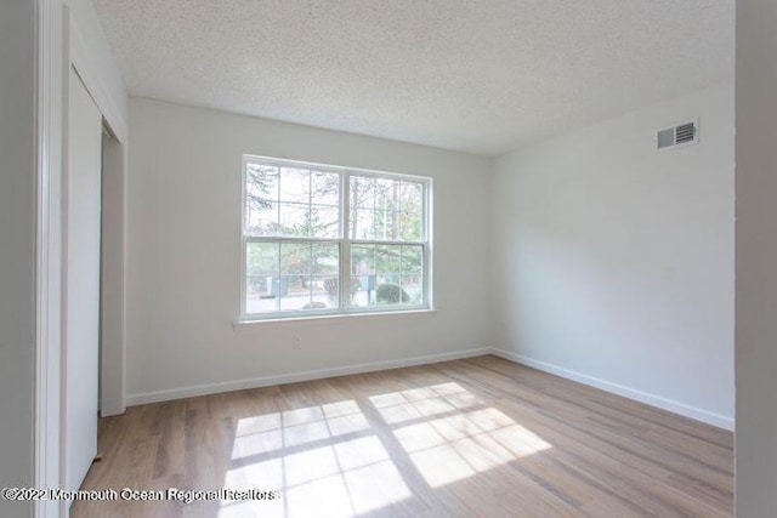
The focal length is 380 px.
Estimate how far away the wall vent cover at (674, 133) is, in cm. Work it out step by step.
Endpoints: (656, 139), (697, 130)
Real span ≈ 34.5 cm
Apparent span = sqrt((697 - 656)^2 + (139 - 130)^2) = 42 px
Depth = focal length * real span / apparent span = 380 * 34.5 / 42 = 312.1 cm
